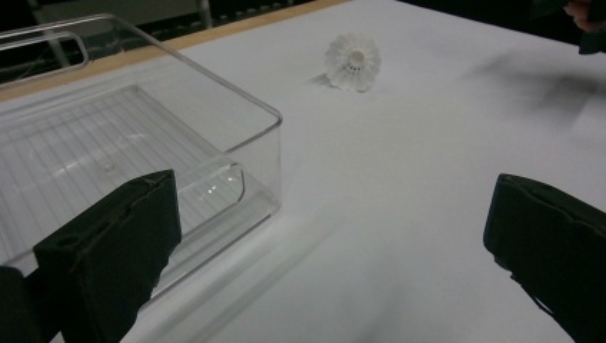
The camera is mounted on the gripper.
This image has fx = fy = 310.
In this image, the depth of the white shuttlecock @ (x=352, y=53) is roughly 34.4 centimeters.
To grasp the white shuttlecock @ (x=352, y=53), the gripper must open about 5.9 centimeters.
